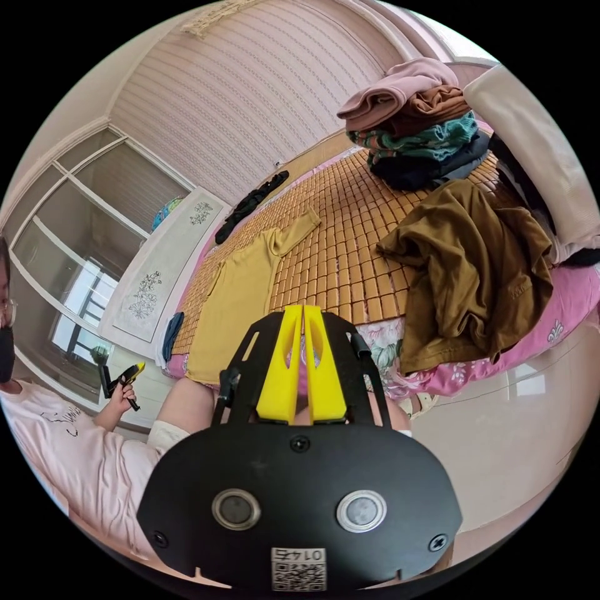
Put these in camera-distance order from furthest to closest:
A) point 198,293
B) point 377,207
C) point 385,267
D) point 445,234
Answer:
point 198,293, point 377,207, point 385,267, point 445,234

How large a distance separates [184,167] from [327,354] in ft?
8.148

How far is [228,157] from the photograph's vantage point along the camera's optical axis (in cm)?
137.1

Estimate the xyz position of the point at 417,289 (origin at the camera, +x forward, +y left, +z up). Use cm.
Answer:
(20.3, -15.7, 2.2)

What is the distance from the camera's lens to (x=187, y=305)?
1005mm

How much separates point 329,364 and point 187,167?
2.463 metres

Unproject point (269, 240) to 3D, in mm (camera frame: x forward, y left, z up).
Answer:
(579, 105, 225)

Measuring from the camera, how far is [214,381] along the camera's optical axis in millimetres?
462

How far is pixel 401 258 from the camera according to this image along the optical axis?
241 millimetres

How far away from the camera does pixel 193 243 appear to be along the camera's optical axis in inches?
55.89

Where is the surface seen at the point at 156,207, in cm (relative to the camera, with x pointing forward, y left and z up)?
(140.3, 163.0, 111.9)

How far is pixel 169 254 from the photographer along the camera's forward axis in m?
1.218

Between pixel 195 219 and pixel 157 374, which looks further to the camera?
pixel 195 219

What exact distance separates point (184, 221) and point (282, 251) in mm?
1552

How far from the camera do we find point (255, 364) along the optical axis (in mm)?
76

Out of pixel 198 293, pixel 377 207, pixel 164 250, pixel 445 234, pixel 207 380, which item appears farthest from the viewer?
pixel 164 250

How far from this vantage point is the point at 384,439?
0.042m

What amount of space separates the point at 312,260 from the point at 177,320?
0.897 m

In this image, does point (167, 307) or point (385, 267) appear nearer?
point (385, 267)

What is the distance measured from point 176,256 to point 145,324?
631 millimetres

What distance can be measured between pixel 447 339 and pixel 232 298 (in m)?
0.581

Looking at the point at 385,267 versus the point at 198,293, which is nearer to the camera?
the point at 385,267

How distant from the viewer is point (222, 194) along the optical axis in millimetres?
1732
